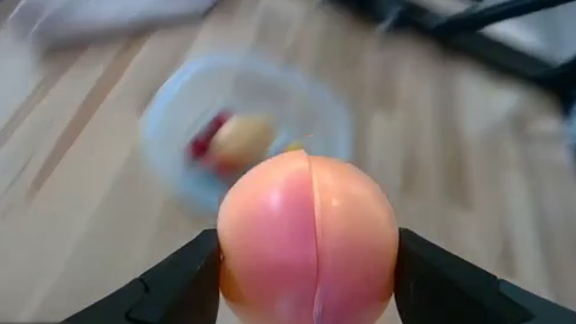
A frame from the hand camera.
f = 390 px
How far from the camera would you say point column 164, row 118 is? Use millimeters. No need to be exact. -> 361
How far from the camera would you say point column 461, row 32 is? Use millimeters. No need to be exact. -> 603
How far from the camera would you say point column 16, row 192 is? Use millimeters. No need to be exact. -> 281
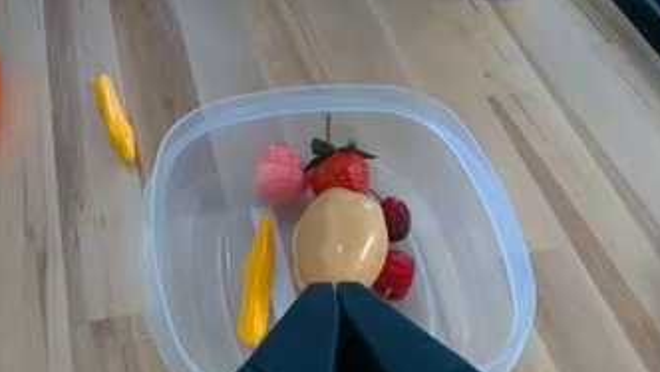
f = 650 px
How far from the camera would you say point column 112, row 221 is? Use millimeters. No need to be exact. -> 338
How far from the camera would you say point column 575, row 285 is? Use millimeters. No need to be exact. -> 361
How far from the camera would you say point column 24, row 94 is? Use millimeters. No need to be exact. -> 383
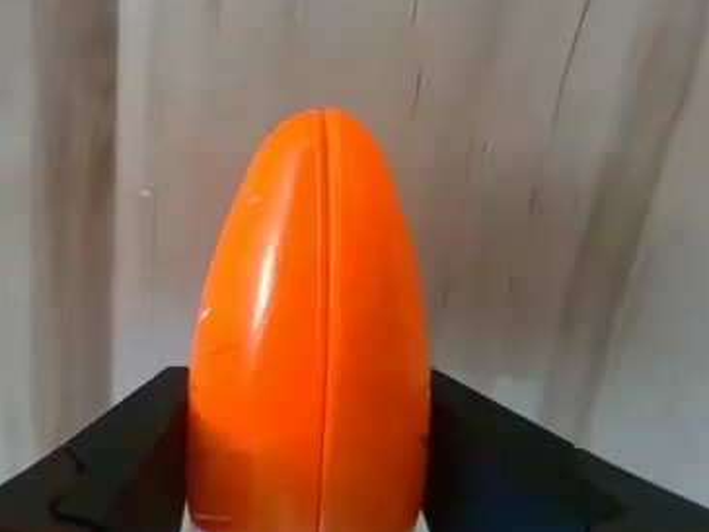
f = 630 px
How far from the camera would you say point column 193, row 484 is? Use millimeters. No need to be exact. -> 86
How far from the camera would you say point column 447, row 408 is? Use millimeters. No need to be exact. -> 92
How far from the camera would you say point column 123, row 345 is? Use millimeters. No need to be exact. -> 125
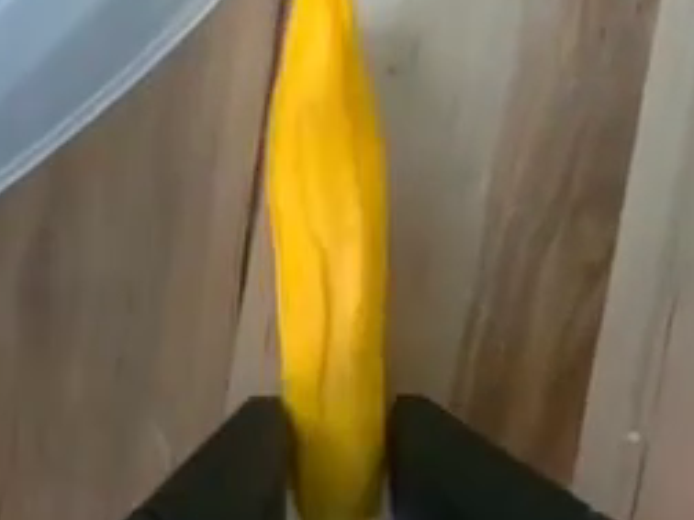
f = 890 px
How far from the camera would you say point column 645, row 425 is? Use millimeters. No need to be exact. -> 109
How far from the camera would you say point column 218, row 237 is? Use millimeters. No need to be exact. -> 107
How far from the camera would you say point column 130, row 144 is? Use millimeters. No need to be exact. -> 106
